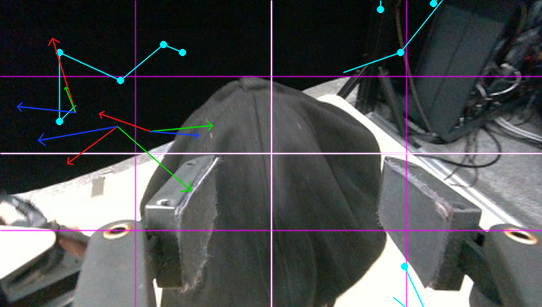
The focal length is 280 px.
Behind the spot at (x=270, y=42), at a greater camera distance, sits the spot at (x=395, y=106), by 247 mm.
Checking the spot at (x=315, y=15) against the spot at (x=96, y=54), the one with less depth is the spot at (x=96, y=54).
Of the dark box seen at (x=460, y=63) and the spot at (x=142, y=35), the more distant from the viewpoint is the dark box seen at (x=460, y=63).
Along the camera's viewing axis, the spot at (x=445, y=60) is 1167 mm out.
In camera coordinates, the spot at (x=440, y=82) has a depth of 1223 mm.
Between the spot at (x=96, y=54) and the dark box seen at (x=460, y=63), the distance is 1350 mm.
